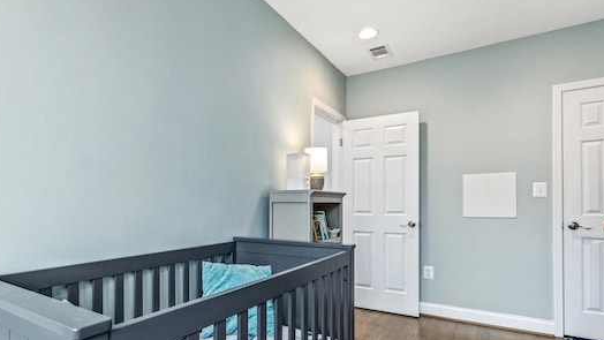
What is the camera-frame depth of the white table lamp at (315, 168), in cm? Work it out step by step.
Opposite edges: (316, 146), (316, 190)
True size across the view ≈ 33.7 cm
Size in the image = 190 − 146 = 44 px
Focal length ≈ 350 px
Distance = focal length × true size ÷ size in the image = 350 × 33.7 ÷ 44 = 268.1 cm
